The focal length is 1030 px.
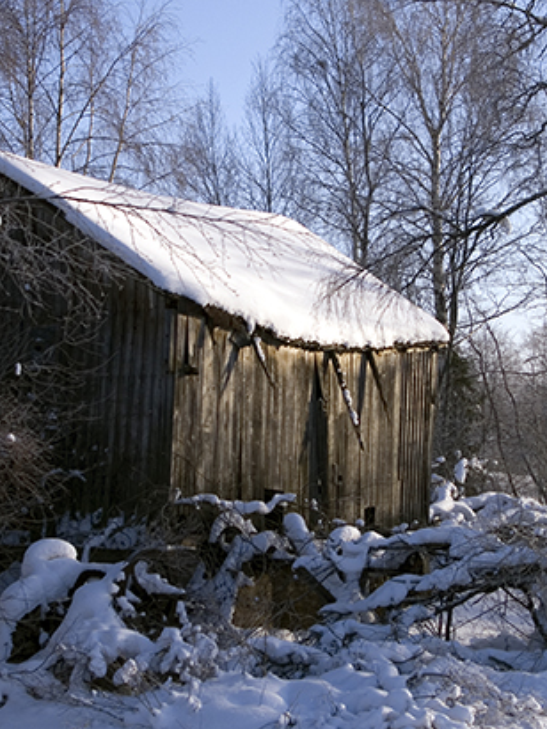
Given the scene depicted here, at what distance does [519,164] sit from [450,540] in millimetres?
3687

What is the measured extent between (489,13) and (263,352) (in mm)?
4348

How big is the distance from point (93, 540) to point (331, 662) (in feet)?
12.6

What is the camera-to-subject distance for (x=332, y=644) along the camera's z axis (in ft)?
27.0

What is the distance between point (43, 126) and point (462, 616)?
15367 mm

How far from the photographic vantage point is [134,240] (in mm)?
10121

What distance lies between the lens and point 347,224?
25.5 meters

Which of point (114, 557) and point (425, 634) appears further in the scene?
point (114, 557)

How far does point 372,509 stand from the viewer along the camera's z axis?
13.8 m

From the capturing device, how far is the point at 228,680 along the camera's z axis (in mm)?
6730

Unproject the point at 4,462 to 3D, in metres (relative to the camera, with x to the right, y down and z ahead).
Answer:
(-2.12, 0.77, 8.18)

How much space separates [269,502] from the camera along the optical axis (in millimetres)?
11645

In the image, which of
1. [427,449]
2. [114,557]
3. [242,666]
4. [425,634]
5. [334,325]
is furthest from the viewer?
[427,449]

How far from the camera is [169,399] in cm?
1065

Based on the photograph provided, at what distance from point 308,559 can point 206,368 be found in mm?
2694

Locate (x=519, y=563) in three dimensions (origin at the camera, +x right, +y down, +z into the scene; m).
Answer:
(1.95, 1.58, 8.14)

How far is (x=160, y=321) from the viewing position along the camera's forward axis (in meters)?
10.8

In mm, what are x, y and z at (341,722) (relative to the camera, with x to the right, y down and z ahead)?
(397, 2084, 5968)

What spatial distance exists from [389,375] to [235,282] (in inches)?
143

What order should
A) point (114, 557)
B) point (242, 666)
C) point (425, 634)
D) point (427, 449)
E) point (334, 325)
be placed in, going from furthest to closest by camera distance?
point (427, 449) > point (334, 325) > point (114, 557) > point (425, 634) > point (242, 666)

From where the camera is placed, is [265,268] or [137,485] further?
[265,268]

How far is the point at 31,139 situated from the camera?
21956 mm
